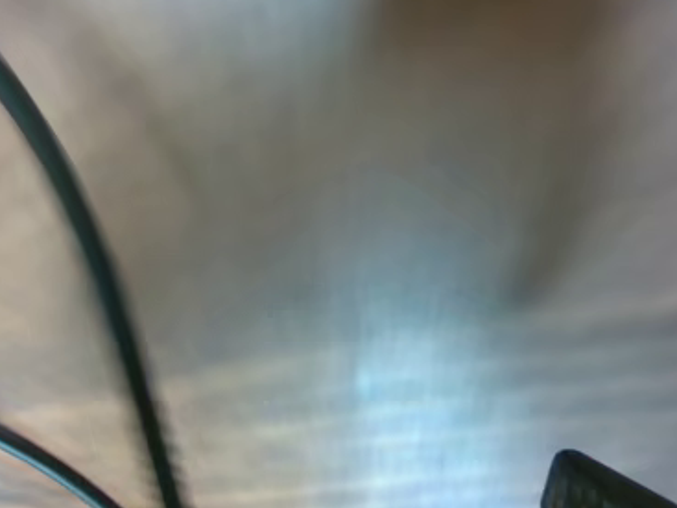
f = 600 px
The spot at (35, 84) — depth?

11.4 cm

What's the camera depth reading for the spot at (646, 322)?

12.6 cm

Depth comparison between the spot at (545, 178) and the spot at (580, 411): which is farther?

the spot at (580, 411)

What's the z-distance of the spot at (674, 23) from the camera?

10.2 cm

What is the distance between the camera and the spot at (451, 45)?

10.6 cm

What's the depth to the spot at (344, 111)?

11.2 cm

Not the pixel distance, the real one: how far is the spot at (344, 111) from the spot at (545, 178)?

3.9 cm

